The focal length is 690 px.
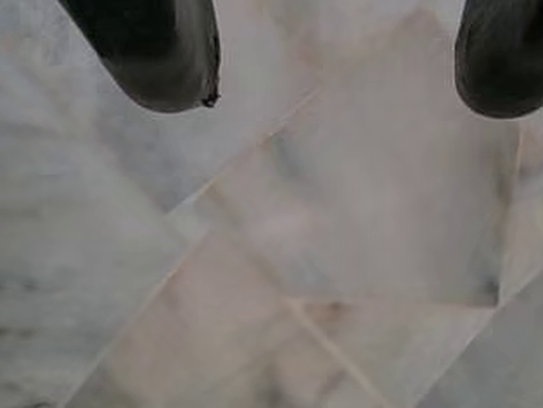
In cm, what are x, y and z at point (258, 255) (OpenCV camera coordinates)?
(-1.2, 5.0, 70.3)

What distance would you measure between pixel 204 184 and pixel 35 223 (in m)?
0.16

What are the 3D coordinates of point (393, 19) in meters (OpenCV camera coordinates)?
(0.118, -0.179, 0.647)

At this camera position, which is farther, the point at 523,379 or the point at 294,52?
the point at 523,379

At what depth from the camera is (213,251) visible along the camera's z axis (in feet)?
2.29

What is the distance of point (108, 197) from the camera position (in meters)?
0.67

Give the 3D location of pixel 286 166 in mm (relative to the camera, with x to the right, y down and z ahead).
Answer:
(16, -38, 680)

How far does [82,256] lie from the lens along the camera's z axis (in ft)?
2.25

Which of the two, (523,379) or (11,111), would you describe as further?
(523,379)

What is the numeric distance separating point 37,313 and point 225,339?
0.615 ft

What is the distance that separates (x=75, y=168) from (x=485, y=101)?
1.979 feet

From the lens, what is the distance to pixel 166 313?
710 millimetres

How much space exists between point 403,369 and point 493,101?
69.7 centimetres

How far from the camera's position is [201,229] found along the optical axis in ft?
2.26

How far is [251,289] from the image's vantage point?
0.71 meters

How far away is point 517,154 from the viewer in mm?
699

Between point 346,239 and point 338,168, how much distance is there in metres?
0.08

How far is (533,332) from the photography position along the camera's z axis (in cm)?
76.2

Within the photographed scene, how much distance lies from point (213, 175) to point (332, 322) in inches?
8.00

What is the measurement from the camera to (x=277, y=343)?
0.73 meters
